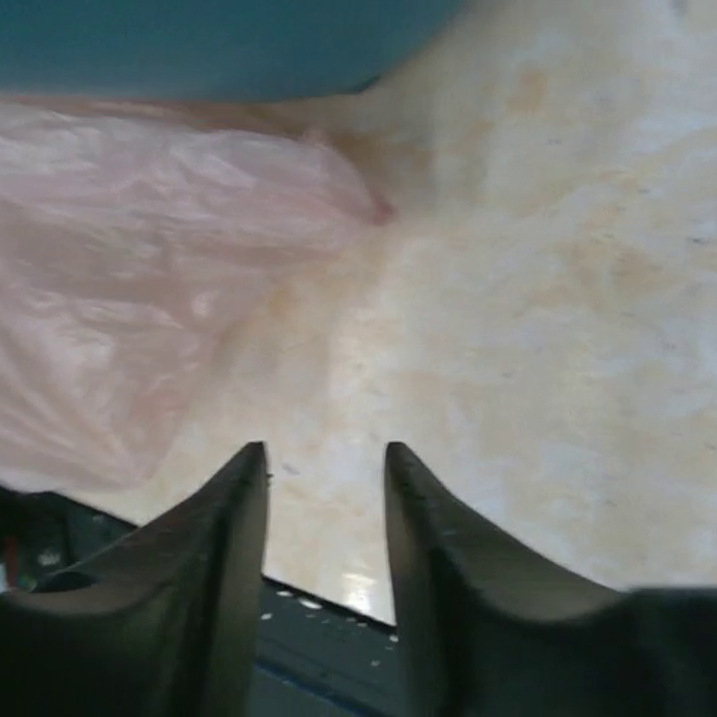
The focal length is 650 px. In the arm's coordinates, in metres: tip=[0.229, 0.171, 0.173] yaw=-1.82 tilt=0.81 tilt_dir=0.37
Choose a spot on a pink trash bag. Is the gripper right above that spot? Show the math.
Pink trash bag: pixel (14, 254)
Spot straight below the gripper: (522, 336)
Gap right in the image ≈ -0.201 m
Gap up in the image ≈ 0.032 m
Image right, in the arm's axes = (cos(yaw), sin(yaw)) = (cos(-1.82), sin(-1.82)) = (-0.247, -0.969)
Image up, in the arm's axes = (-sin(yaw), cos(yaw)) = (0.969, -0.247)
Move = gap right * image right + gap up * image up = -0.201 * (-0.247, -0.969) + 0.032 * (0.969, -0.247) = (0.081, 0.187) m
Goal = tip + move = (0.229, 0.171) + (0.081, 0.187) = (0.310, 0.358) m
Distance to move = sqrt(0.081^2 + 0.187^2) = 0.204 m
Lined up (within 0.02 m)? 0.204 >= 0.02, so no
